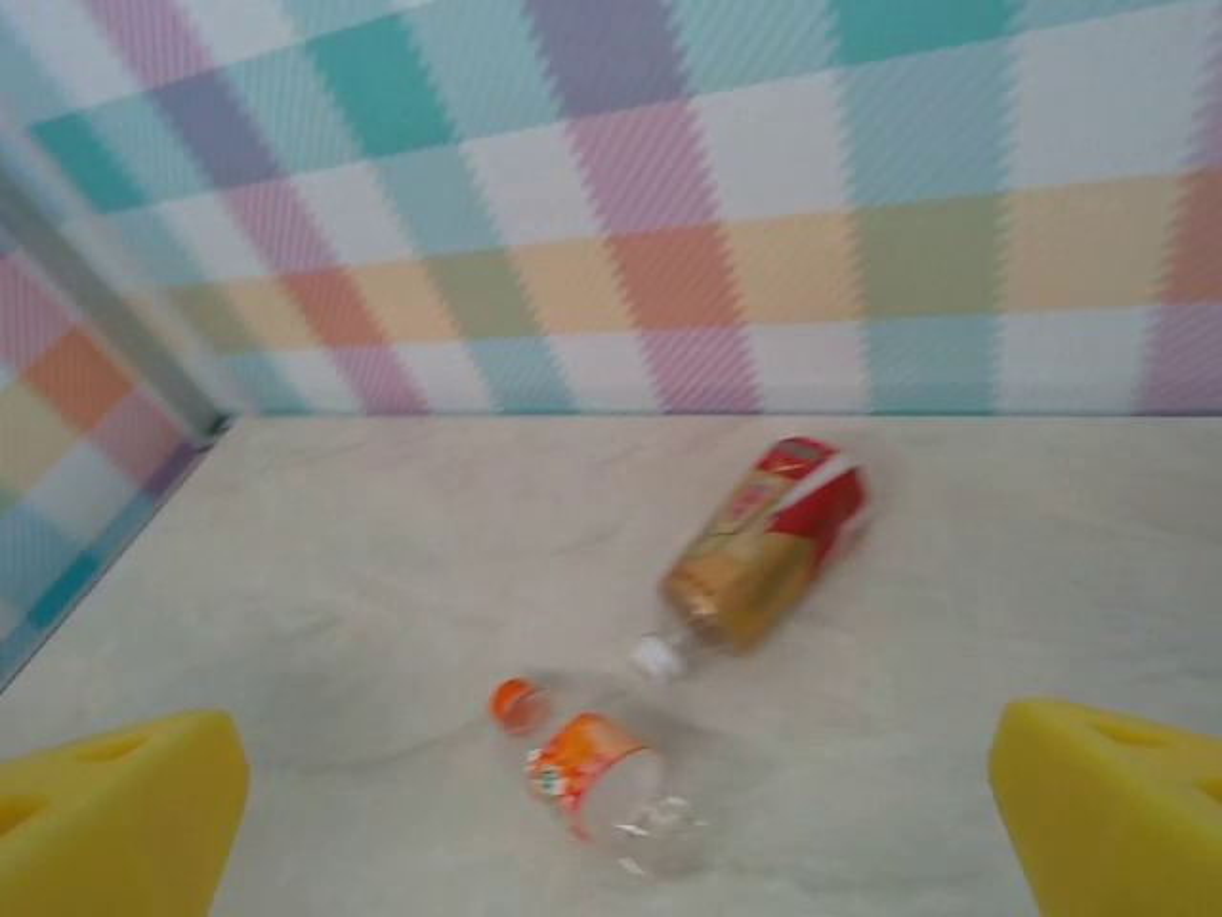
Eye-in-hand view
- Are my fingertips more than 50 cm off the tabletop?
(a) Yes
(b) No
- b
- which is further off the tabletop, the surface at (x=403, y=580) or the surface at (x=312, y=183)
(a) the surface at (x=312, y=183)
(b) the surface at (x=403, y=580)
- a
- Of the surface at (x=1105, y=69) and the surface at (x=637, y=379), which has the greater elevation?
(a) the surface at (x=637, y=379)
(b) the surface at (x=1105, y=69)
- b
